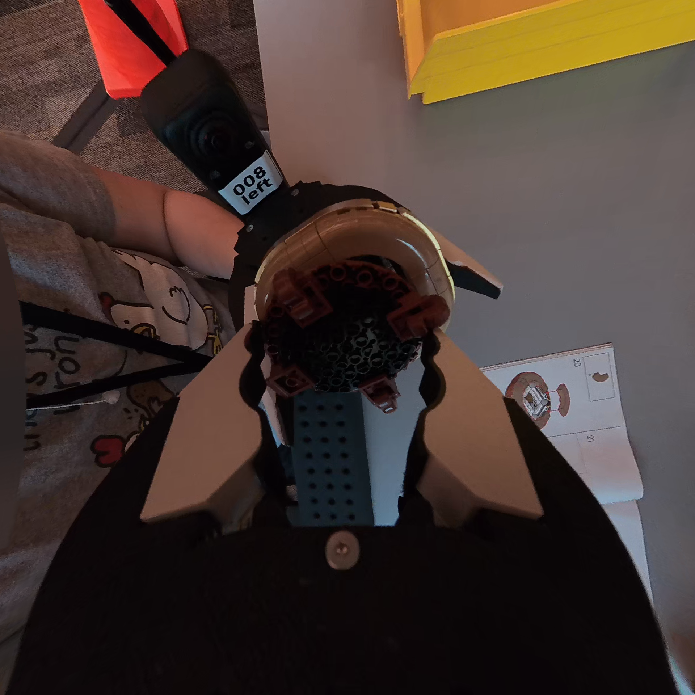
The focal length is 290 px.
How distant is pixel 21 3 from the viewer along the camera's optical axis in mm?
1087

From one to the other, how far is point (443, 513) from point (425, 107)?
408 millimetres

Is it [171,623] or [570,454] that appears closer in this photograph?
[171,623]

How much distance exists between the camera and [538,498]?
0.06 meters

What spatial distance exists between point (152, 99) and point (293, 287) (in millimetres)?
115

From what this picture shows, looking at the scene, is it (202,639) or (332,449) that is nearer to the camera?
(202,639)

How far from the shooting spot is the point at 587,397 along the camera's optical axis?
34.3 centimetres

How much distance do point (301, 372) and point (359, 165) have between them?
1.023ft

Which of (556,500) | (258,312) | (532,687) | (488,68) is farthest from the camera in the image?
(488,68)

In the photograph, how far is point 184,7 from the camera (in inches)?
40.07

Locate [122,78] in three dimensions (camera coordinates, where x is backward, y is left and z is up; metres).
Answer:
(-0.963, 0.741, 0.888)

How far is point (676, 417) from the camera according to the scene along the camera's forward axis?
1.090ft

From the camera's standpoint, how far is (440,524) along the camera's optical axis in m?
0.07

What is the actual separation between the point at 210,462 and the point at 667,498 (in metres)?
0.52

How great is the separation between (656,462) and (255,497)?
480 mm

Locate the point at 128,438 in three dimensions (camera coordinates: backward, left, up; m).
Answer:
(-0.269, 0.202, -0.084)

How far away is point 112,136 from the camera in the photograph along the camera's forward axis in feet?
3.63

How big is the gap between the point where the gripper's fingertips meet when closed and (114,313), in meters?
0.26

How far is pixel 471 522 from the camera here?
0.208 ft

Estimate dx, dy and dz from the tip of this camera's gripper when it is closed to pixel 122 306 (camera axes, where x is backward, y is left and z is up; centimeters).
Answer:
(-13.9, 22.4, 2.8)

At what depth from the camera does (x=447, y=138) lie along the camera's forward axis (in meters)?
0.33

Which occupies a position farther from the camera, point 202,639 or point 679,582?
point 679,582

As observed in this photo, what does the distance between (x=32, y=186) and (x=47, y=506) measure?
0.876 feet

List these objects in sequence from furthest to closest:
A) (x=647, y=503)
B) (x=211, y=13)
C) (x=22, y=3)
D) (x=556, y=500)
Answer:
(x=22, y=3), (x=211, y=13), (x=647, y=503), (x=556, y=500)

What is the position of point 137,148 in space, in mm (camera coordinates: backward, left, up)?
(-1100, 794, 750)

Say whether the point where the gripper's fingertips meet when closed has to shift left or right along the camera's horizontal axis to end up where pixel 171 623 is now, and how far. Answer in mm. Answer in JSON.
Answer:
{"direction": "left", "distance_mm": 24}

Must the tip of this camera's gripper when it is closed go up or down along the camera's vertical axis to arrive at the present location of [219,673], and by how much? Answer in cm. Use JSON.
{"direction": "down", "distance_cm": 5.6}
